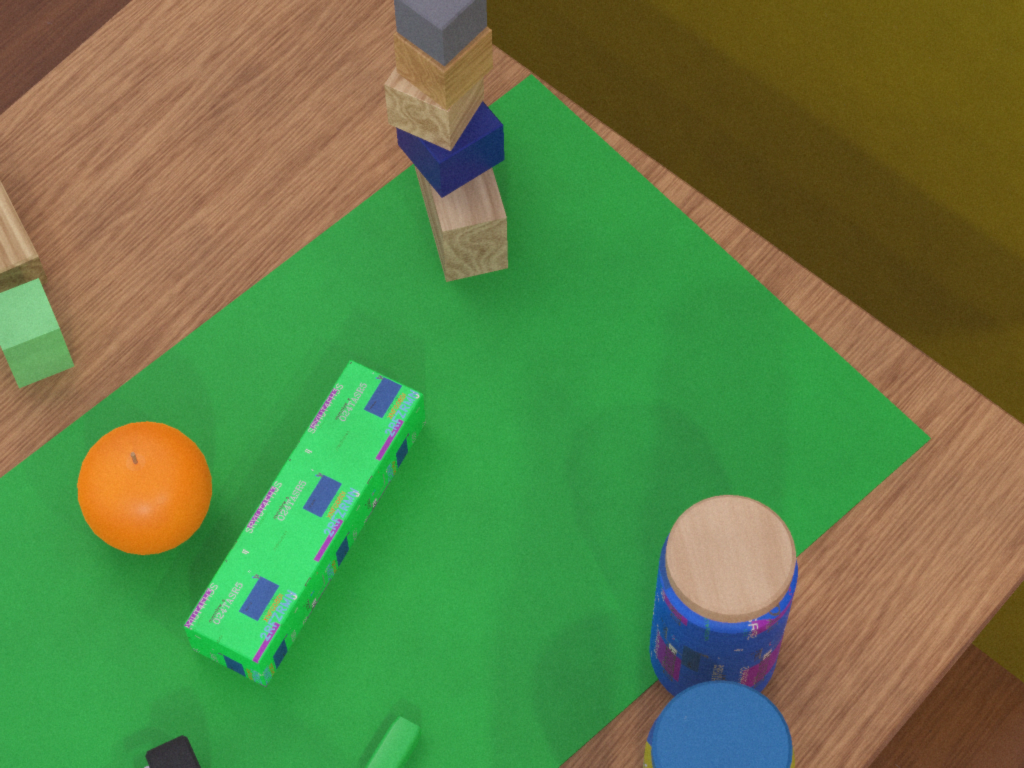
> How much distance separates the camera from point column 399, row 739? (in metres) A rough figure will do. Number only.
1.2
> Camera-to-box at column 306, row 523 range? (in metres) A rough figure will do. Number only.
1.3
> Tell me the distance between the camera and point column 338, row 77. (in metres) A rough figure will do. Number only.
1.4
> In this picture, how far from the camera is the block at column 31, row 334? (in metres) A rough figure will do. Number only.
1.3
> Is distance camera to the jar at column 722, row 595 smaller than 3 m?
yes
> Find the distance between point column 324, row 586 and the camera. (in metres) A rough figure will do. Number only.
1.3
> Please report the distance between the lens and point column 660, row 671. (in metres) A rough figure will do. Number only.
1.2
